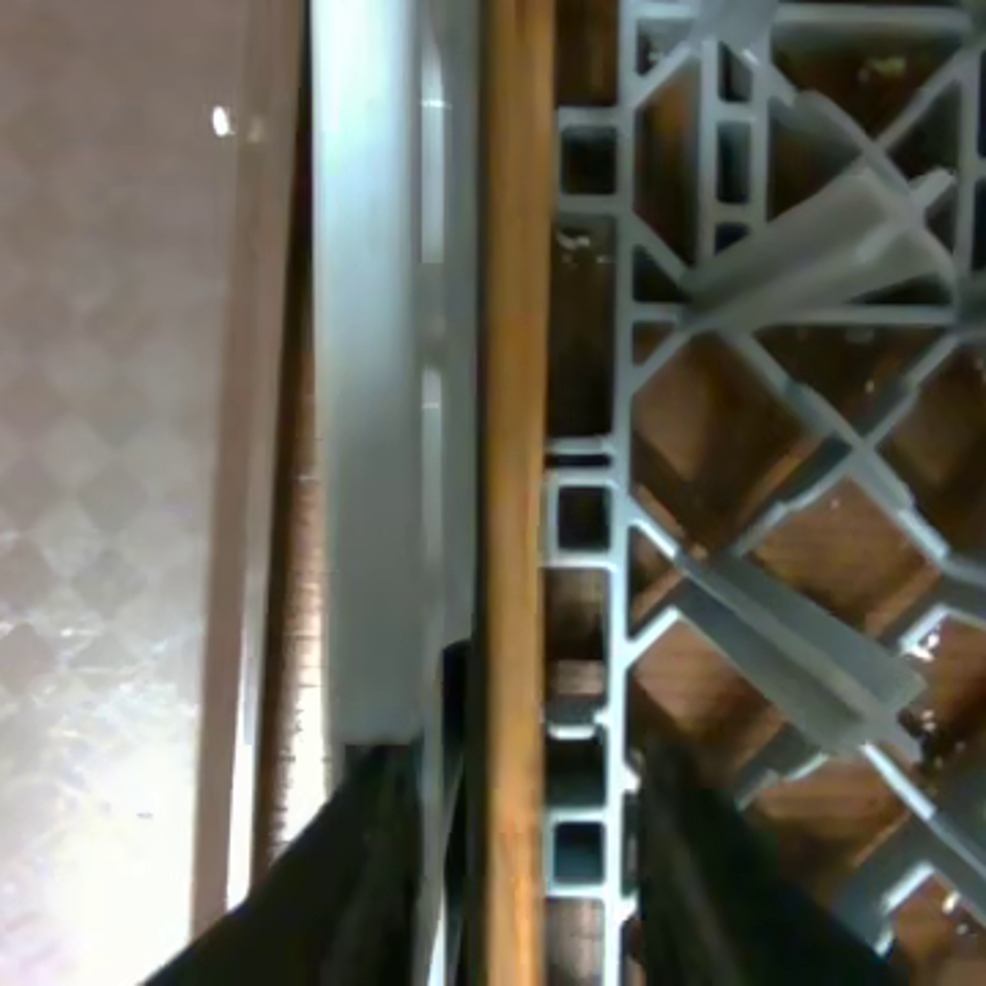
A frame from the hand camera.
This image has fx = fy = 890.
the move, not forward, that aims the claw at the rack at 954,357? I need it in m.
0.091 to the right / 0.020 up
